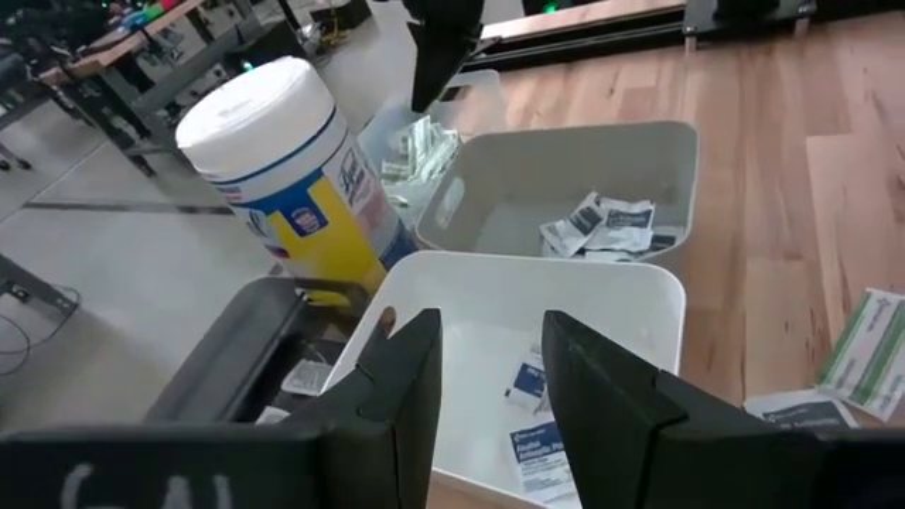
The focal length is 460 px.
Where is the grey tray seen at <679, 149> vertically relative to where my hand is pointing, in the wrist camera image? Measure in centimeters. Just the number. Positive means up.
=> +1.6
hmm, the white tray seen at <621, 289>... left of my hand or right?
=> right
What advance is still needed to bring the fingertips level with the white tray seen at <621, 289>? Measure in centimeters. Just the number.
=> 15.7
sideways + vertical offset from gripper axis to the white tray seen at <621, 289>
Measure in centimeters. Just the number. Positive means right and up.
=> [+9.0, -5.6]
